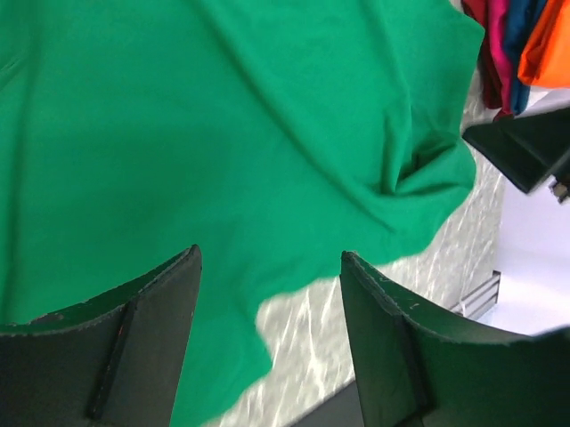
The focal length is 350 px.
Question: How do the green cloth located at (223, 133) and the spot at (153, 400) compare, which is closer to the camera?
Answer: The spot at (153, 400)

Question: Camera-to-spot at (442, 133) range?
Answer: Around 45 centimetres

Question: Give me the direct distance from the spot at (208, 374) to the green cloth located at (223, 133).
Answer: Around 19 centimetres

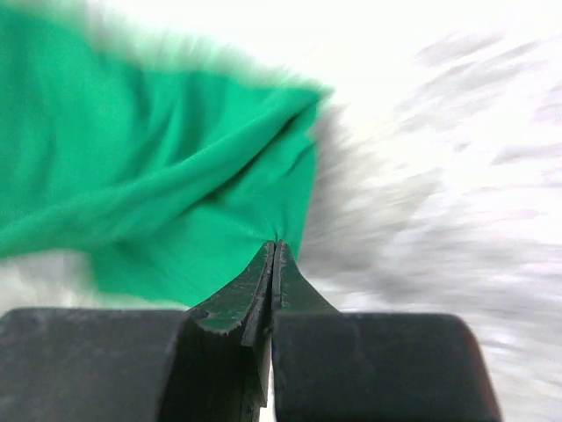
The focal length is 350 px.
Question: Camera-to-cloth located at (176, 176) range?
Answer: Around 23 centimetres

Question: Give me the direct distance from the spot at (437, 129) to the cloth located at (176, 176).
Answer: Around 18 centimetres

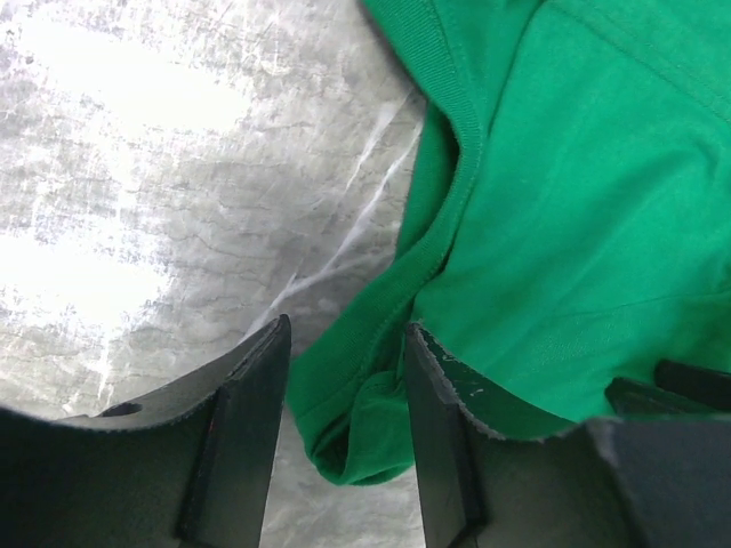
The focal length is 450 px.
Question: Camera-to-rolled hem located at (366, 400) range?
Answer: Around 17 centimetres

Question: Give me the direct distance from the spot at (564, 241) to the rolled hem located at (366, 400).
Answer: Around 11 centimetres

